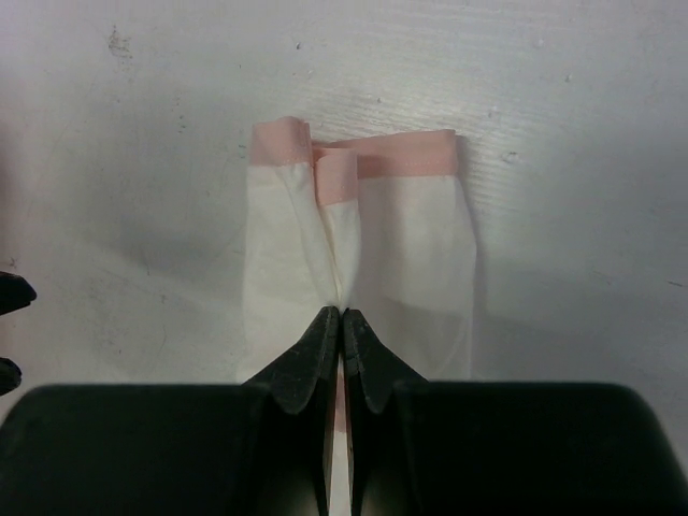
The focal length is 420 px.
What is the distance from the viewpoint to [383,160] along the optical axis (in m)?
0.156

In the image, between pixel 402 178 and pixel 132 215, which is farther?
pixel 132 215

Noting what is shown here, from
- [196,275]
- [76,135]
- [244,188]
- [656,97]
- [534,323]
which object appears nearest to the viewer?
[656,97]

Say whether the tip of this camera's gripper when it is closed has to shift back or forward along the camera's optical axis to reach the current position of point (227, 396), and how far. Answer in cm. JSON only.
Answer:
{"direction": "back", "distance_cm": 11.4}

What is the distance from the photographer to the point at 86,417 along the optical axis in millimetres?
32

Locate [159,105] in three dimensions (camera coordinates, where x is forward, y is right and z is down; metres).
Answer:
(0.213, -0.092, -0.076)

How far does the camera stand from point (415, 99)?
6.37 inches

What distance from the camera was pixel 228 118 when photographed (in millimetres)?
198

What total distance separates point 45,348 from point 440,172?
287 millimetres

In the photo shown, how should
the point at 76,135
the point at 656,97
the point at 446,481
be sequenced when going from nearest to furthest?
the point at 446,481 → the point at 656,97 → the point at 76,135

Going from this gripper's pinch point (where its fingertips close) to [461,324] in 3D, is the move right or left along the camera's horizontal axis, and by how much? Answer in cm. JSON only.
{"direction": "right", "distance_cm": 4.9}

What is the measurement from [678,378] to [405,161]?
0.389ft

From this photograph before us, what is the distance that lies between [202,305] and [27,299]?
0.075 m

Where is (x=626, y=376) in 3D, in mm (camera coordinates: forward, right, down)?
(147, 100, 42)

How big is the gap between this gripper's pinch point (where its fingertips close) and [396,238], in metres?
0.036

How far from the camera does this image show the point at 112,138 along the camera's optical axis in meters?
0.230

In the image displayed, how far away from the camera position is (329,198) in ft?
0.473

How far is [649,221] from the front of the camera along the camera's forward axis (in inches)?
5.41

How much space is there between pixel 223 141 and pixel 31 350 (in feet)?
0.727

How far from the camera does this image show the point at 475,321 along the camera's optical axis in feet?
0.542

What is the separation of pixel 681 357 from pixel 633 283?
0.029 metres

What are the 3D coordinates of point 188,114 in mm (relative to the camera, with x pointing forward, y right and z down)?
(207, -75, -70)

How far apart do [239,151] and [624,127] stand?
0.503 ft

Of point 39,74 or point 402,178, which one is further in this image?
point 39,74

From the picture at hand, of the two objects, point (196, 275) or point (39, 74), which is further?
point (39, 74)

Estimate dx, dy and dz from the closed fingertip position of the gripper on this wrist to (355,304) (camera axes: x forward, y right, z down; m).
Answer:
(0.004, 0.008, -0.001)

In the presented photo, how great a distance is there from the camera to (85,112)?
236 mm
